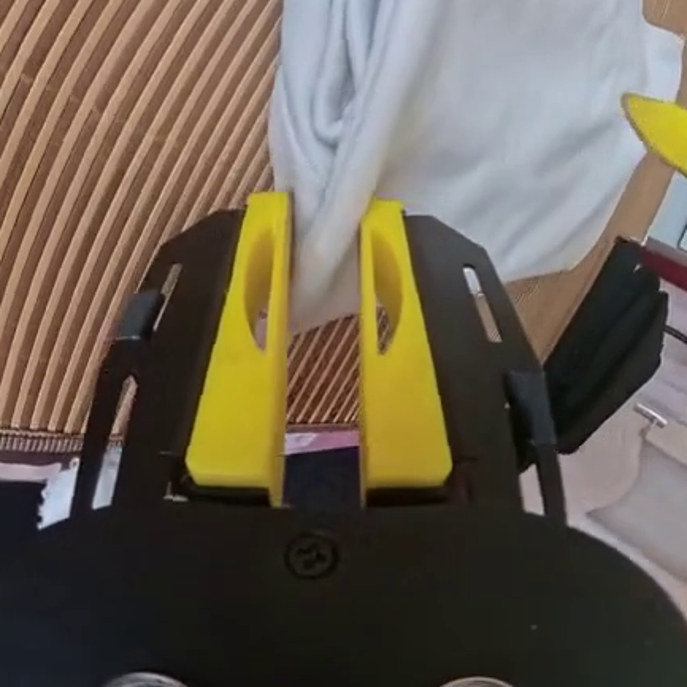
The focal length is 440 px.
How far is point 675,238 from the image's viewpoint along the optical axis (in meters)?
1.638

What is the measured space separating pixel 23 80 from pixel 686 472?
2.863 metres

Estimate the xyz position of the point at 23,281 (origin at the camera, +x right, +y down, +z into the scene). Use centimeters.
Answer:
(-11.4, -1.5, 13.5)

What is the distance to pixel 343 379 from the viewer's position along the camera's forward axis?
0.313 meters

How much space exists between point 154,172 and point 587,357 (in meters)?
0.958

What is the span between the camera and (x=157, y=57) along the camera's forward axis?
0.117m

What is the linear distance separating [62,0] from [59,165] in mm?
53

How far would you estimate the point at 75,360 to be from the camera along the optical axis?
0.549ft

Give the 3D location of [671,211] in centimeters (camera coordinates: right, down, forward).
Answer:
(149.6, -48.8, 164.7)

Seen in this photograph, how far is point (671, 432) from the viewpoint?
80.92 inches

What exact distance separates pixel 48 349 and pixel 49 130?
0.286ft

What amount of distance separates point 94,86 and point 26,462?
7.07 inches

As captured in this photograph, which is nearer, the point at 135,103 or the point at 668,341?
the point at 135,103

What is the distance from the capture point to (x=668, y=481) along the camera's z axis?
6.842 ft

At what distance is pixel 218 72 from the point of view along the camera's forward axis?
13.3 centimetres

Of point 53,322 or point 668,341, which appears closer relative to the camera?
point 53,322

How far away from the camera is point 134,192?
0.142 metres

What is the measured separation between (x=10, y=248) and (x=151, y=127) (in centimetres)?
6.5

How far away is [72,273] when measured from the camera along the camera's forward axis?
0.145 m

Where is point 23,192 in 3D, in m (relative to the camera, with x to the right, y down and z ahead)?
(-0.104, -0.042, 0.116)
